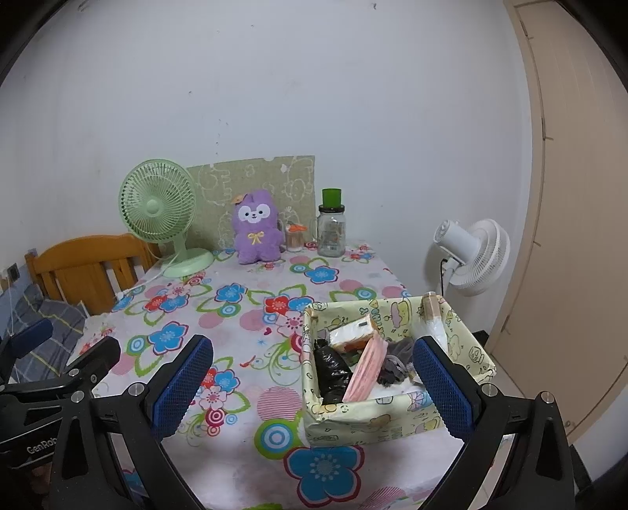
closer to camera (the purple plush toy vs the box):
The box.
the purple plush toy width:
126 mm.
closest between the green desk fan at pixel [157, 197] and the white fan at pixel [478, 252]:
The green desk fan.
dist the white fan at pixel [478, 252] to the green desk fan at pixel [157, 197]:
940 mm.
